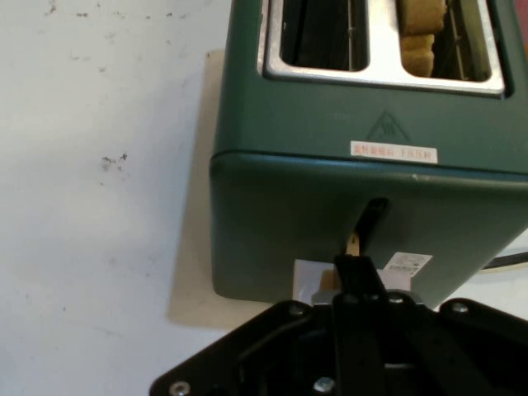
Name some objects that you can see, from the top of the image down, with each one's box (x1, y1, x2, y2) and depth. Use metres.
green toaster: [210, 0, 528, 306]; 0.177 m
bread slice: [399, 0, 447, 35]; 0.193 m
bread slice: [400, 34, 435, 51]; 0.202 m
bread slice: [402, 50, 434, 78]; 0.205 m

